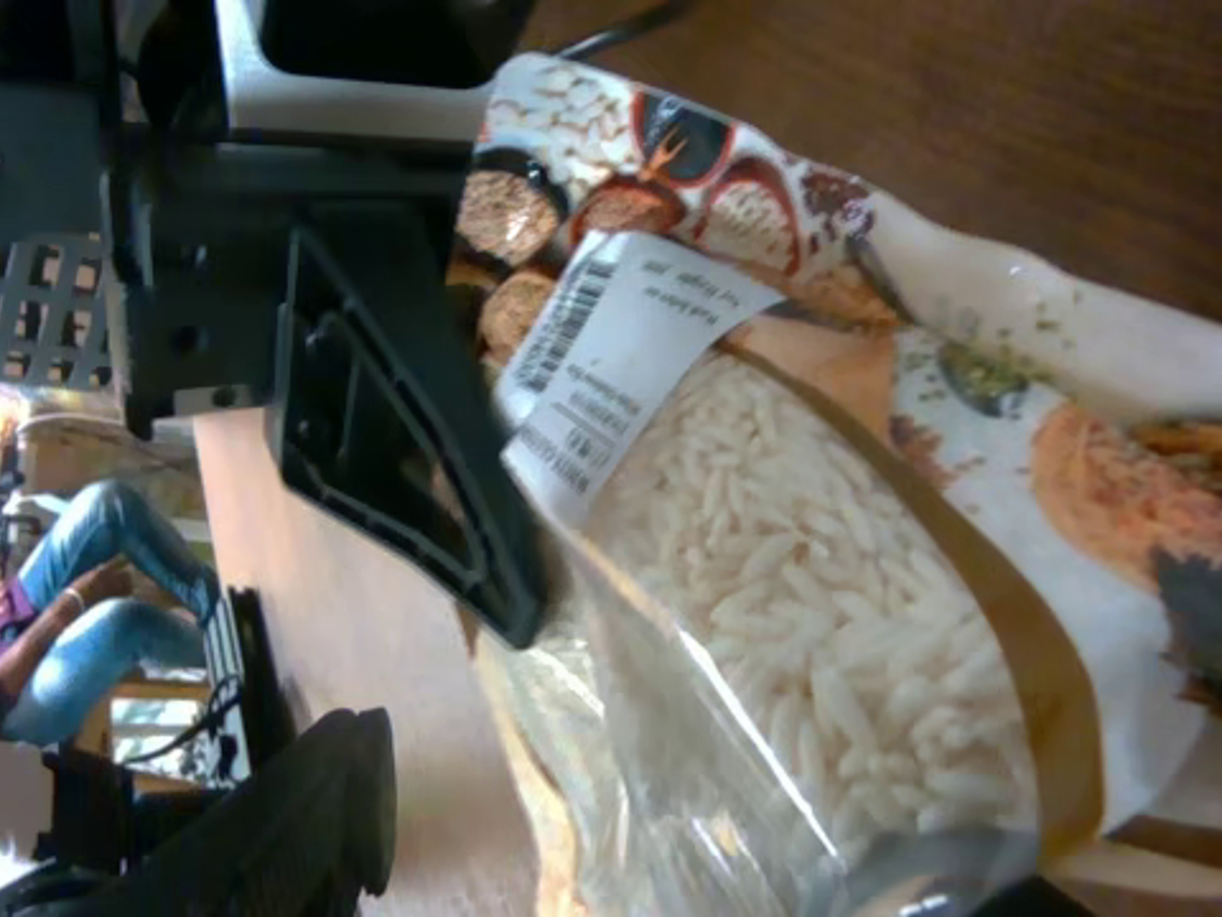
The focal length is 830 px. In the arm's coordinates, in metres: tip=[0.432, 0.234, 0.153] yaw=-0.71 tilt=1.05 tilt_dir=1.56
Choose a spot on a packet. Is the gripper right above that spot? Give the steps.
Packet: at (851, 689)
Going straight down, the gripper lands at: (656, 755)
Offset right in the image: about 0.028 m
Offset up in the image: about 0.007 m
Image right, in the arm's axes = (cos(yaw), sin(yaw)) = (cos(-0.71), sin(-0.71)) = (0.758, -0.652)
Image up, in the arm's axes = (-sin(yaw), cos(yaw)) = (0.652, 0.758)
Move = offset right * image right + offset up * image up = 0.028 * (0.758, -0.652) + 0.007 * (0.652, 0.758) = (0.026, -0.013) m
Goal = tip + move = (0.432, 0.234) + (0.026, -0.013) = (0.458, 0.221) m
Distance to move = sqrt(0.026^2 + (-0.013)^2) = 0.029 m
Lined up (within 0.02 m)? 0.029 >= 0.02, so no
